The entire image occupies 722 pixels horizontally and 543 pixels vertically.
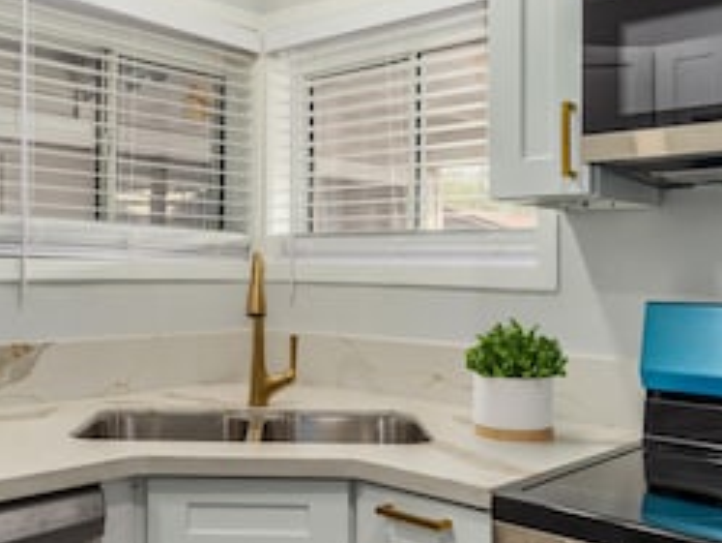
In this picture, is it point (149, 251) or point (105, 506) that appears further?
point (149, 251)

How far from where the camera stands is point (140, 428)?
2.33 meters

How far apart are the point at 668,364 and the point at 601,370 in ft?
1.09

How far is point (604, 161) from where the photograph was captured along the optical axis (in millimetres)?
1797

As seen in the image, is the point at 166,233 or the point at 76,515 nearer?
the point at 76,515

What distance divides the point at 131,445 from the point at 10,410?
569 millimetres

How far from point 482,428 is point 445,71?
41.3 inches

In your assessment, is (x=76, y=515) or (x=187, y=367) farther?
(x=187, y=367)

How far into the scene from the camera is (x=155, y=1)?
8.69ft

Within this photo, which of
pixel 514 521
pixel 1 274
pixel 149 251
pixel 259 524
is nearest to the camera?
pixel 514 521

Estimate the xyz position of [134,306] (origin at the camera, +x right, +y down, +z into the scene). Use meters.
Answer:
(-0.65, 0.10, 2.62)

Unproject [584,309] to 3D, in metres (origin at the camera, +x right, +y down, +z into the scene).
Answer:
(0.52, 0.09, 2.28)

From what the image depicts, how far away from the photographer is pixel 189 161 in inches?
112

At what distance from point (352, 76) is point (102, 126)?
2.51 feet

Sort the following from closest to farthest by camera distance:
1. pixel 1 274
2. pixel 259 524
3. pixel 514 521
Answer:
pixel 514 521, pixel 259 524, pixel 1 274

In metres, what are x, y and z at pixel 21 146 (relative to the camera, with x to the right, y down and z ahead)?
(-0.89, -0.32, 2.36)

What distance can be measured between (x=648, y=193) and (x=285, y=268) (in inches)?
47.9

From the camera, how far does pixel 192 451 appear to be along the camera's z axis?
1.83m

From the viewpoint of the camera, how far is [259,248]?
2983 millimetres

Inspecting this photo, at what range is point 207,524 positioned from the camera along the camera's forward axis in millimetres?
1836

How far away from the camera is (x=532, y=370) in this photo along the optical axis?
2.01m

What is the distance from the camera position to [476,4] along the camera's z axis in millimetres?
2478

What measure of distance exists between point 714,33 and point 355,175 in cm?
133
